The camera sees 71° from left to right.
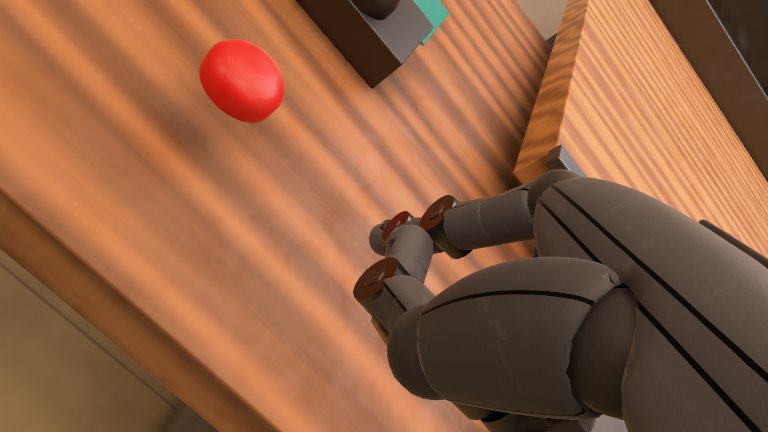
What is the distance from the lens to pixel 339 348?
34.1 centimetres

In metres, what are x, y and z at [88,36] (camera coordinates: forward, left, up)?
(0.308, 0.168, 0.102)

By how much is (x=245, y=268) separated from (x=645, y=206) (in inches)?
10.24

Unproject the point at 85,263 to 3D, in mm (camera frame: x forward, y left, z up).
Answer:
(258, 142, -23)

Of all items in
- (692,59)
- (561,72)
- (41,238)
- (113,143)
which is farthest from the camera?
(692,59)

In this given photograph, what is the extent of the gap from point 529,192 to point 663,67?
1155mm

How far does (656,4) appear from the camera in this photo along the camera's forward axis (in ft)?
4.428

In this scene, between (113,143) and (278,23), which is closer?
(113,143)

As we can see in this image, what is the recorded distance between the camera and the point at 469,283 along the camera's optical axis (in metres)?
0.093

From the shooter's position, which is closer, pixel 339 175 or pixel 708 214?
pixel 339 175

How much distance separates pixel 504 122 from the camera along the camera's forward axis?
2.144 ft

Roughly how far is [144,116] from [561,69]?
0.540 meters

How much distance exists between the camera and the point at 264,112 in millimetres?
307

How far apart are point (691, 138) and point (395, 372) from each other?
3.516ft

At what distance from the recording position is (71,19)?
1.001 feet

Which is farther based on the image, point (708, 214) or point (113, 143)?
point (708, 214)

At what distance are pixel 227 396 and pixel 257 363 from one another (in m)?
0.022

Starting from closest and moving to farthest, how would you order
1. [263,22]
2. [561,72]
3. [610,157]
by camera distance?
1. [263,22]
2. [610,157]
3. [561,72]

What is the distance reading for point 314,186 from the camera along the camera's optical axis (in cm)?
38.5

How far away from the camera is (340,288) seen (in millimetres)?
362

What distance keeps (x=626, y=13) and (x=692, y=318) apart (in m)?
1.162

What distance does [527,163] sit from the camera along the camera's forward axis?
53.3cm

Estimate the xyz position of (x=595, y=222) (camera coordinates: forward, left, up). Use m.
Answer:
(0.092, -0.036, -0.001)
